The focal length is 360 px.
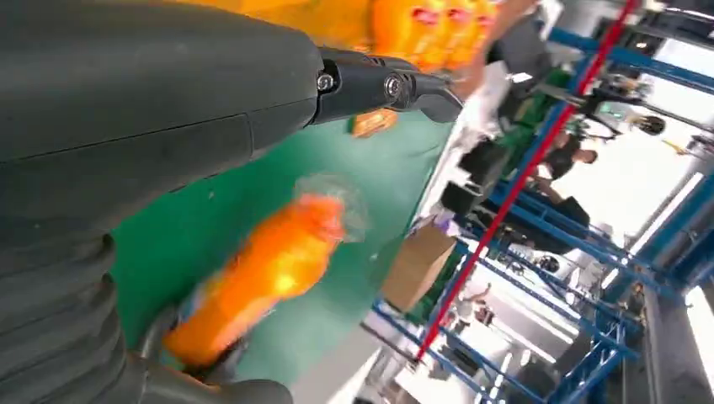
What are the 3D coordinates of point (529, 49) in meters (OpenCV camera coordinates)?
(0.396, -0.368, 0.853)

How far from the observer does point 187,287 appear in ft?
1.42

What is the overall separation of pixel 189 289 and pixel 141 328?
6.4cm

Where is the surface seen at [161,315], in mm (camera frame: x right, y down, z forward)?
(-235, 130, 417)

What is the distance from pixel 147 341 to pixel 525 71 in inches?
36.77

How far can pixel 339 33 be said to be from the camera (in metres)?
0.40

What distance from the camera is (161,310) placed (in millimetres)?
416

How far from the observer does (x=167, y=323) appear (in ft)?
1.38

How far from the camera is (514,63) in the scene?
0.85m

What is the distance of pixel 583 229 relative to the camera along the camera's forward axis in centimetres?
269.4

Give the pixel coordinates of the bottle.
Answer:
(262, 279)

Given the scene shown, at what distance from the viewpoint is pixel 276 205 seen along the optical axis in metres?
0.49

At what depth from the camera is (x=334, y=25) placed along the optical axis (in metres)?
0.39
